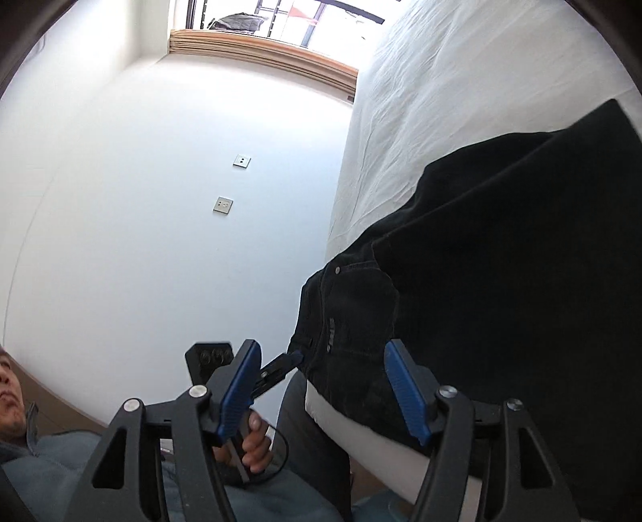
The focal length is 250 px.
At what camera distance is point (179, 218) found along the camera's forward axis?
1071mm

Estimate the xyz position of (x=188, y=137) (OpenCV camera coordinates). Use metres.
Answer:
(-0.803, -0.854, 1.168)

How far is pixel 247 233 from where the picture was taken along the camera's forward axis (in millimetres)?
1170

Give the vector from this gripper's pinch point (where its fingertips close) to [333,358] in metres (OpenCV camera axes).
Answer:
(0.014, 0.061, 0.155)

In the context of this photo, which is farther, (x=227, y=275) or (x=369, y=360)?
(x=227, y=275)

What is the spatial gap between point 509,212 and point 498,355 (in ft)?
0.256

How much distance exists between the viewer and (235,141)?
125.5 centimetres

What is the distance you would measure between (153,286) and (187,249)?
25.1cm

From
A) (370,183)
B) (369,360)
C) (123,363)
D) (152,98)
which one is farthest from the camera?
(152,98)

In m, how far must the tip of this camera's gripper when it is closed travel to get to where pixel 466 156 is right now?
0.166

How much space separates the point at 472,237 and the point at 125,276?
1.323 m

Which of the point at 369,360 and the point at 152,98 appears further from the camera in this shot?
the point at 152,98

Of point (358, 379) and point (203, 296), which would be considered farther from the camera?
point (203, 296)

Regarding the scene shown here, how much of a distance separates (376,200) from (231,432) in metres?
0.306

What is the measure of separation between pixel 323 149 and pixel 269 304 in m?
1.065

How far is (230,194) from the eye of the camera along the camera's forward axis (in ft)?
3.860

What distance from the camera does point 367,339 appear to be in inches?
9.15

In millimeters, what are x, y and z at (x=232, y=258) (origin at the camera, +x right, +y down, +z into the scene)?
(-422, -92, 1125)

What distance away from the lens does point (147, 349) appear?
36.10 inches

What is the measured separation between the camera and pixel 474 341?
0.113m

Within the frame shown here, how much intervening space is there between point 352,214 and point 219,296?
89.0 centimetres

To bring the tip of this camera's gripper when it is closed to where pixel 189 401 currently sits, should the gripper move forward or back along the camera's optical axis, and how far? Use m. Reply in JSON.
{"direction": "back", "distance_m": 0.061}

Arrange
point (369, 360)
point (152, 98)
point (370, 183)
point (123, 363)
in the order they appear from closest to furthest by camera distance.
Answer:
point (369, 360) → point (370, 183) → point (123, 363) → point (152, 98)

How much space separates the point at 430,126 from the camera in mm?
214

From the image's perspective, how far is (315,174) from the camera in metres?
1.393

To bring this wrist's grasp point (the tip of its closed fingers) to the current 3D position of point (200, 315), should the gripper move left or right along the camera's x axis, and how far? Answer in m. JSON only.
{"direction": "left", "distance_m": 0.558}

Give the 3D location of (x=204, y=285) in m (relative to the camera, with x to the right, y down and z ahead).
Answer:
(-0.543, 0.038, 1.064)
